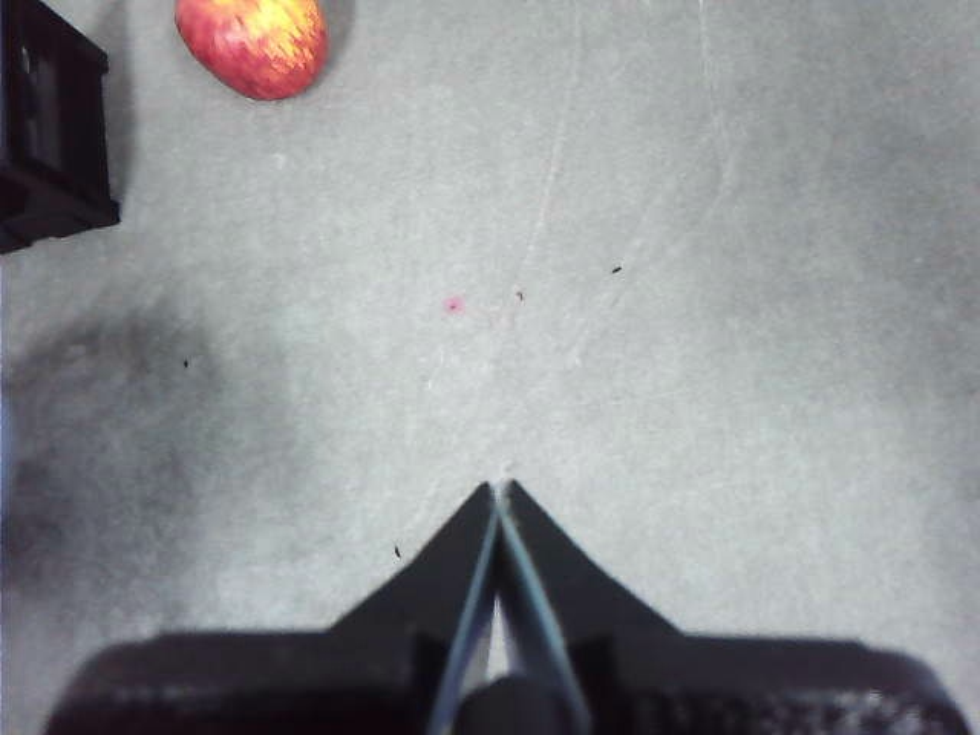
What's the straight-line gap from fingertip to the rack at pixel (46,138)? [centimetres]
37.5

Need to align with the apple at pixel (253,43): what's my horizontal and vertical correction? [centimetres] Positive means left and down.
+12.6, -9.8

Along the direction of approach, how far does the apple at pixel (253,43) lie ahead of the tips? [centimetres]
27.5

